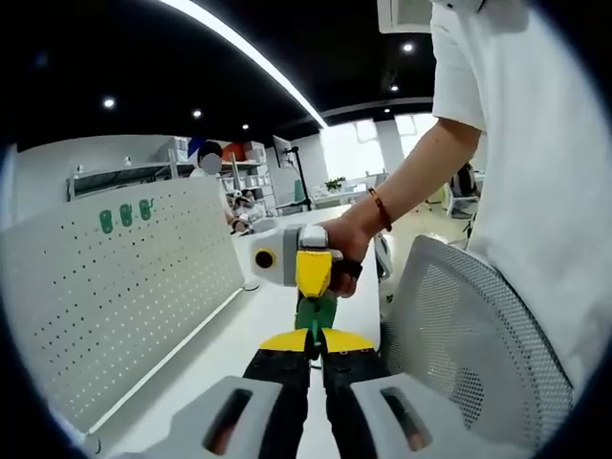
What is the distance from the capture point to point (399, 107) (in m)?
4.158

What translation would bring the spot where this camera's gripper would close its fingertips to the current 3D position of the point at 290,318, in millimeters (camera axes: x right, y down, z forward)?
(-43, 138, 296)

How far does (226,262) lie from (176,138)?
2832mm

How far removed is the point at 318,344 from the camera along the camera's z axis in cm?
10.2

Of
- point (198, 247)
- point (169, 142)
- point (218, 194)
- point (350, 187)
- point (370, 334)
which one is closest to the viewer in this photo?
point (370, 334)

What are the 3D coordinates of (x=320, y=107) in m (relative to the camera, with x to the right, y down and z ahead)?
(0.236, -3.021, 4.151)

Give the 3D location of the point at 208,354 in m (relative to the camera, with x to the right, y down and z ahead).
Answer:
(-0.211, 0.249, 0.326)

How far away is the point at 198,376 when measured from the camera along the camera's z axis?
0.262m

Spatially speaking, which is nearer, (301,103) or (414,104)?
(301,103)

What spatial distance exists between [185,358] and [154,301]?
0.451ft

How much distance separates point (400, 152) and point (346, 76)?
272.0 cm

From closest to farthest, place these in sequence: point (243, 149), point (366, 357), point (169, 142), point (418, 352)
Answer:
point (366, 357) → point (418, 352) → point (169, 142) → point (243, 149)

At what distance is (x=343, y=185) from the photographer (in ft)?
12.843

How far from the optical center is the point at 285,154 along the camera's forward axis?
6.894ft

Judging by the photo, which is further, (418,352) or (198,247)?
(198,247)

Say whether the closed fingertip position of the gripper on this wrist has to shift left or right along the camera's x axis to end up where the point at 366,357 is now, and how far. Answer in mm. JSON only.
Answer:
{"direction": "right", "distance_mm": 26}

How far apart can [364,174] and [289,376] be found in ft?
18.769

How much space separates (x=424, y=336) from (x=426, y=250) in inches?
4.87

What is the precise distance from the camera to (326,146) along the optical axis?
5401 mm

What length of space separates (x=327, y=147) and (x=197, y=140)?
3.530m

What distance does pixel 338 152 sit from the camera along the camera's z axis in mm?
5354

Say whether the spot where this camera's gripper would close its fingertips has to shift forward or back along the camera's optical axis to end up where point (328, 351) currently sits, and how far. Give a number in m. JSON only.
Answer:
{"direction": "back", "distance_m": 0.044}

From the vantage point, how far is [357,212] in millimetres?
284

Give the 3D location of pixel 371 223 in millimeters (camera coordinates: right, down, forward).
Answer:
(86, -15, 280)

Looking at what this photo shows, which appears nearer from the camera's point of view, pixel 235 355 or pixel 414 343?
pixel 414 343

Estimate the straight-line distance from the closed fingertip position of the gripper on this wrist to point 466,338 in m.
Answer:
0.183

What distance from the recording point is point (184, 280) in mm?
406
